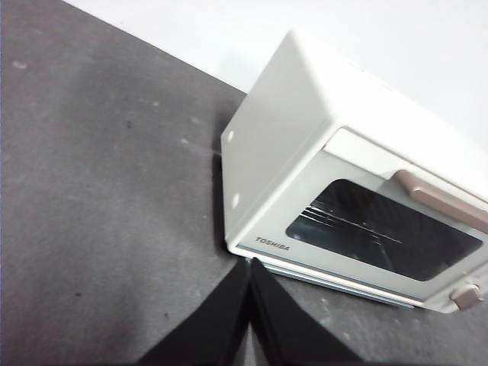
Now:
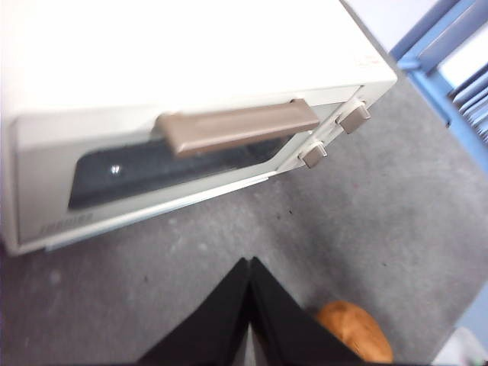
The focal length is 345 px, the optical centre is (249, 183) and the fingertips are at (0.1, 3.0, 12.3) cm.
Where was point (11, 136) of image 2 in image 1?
[331, 136]
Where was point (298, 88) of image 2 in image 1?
out of view
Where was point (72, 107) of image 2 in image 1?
[368, 133]
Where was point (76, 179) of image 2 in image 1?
[314, 201]
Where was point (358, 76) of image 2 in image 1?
out of view
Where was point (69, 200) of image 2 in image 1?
[292, 222]
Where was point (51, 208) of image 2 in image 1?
[280, 220]
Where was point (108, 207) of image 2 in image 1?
[302, 250]
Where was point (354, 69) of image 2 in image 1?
out of view
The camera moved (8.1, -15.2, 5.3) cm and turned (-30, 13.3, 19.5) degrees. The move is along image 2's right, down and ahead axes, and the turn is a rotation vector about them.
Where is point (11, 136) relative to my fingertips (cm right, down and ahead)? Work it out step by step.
Same point in image 1: (331, 136)
Lens distortion: small
Without the rotation = (331, 136) rotated by (30, -13.3, -19.5) degrees = (198, -96)
Shift in y = -96 - 136 = -232 px
Pixels from centre = -96 - 183 = -279 px
Depth = (focal length · move down - pixels from centre · move ahead) / shift = (345 · (-15.2) - (-279) · 5.3) / (-232) = (-5244 - (-1478.7)) / (-232) = -3765.3 / (-232) = 16.2 cm
Right of the camera = (x - centre x) · depth / focal length = (11 - 249) · 16.2 / 345 = -11.2 cm
Down from the camera = (y - centre y) · depth / focal length = (136 - 183) · 16.2 / 345 = -2.2 cm
Offset = (right, down, depth) - fingertips = (-11.2, -2.2, 16.2) - (0.1, 3.0, 12.3) = (-11.3, -5.2, 3.9) cm
Between the fingers? no
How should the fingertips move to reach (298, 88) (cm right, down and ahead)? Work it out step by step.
Same point in image 1: out of view, so can't triangulate
Depth by eye ≈ 27.7 cm
Right of the camera = (x - centre x) · depth / focal length = (298 - 249) · 27.7 / 345 = 3.9 cm
Down from the camera = (y - centre y) · depth / focal length = (88 - 183) · 27.7 / 345 = -7.6 cm
Offset = (right, down, depth) - fingertips = (3.9, -7.6, 27.7) - (0.1, 3.0, 12.3) = (3.8, -10.6, 15.4) cm
Between the fingers? no
